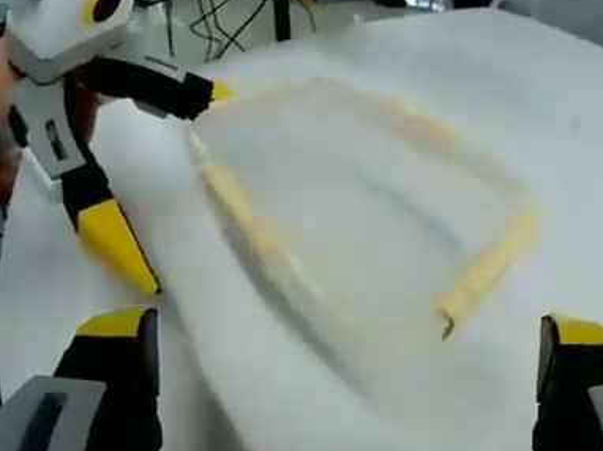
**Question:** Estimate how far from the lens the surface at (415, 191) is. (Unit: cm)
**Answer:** It's 23.3 centimeters away.

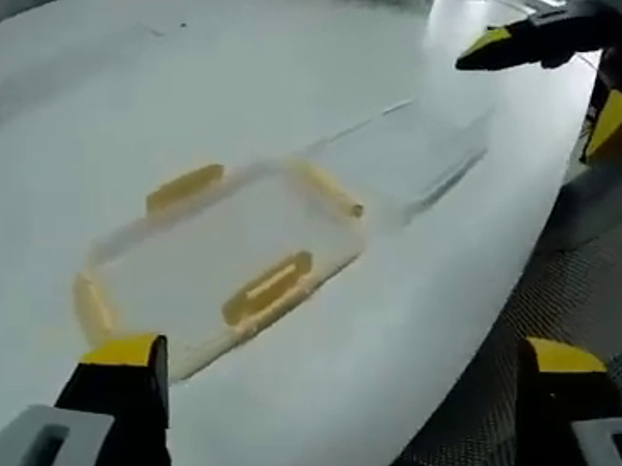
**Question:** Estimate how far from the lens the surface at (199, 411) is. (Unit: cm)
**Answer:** It's 16.6 centimeters away.

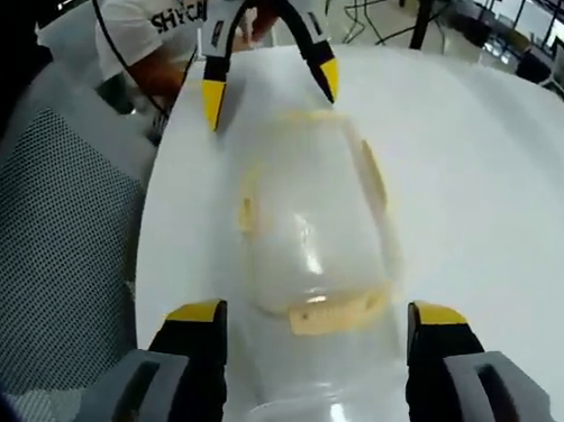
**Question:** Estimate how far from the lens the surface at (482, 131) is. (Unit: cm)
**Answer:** It's 22.3 centimeters away.

